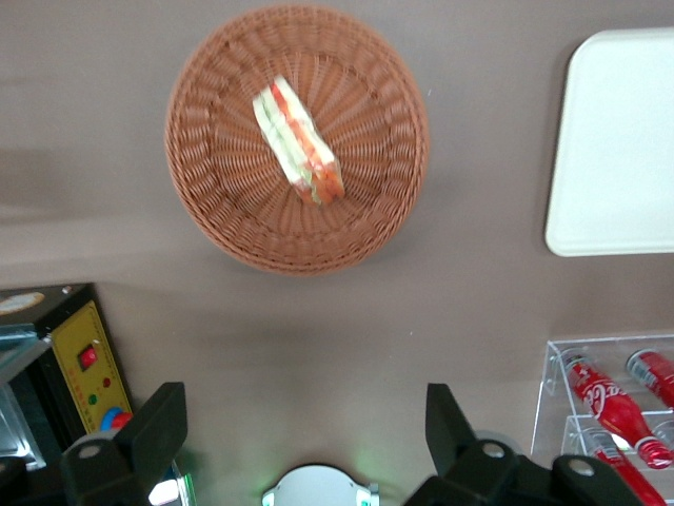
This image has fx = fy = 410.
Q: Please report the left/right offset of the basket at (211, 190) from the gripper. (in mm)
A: left: 144 mm
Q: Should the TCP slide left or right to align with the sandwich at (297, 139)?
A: left
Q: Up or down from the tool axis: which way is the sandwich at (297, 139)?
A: up
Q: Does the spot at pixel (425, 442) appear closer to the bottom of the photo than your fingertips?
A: yes
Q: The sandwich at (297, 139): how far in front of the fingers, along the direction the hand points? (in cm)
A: ~26.9 cm
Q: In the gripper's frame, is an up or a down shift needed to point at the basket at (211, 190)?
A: up
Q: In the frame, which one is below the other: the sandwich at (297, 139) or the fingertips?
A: the fingertips
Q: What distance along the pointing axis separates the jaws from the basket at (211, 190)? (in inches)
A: ~14.1 in
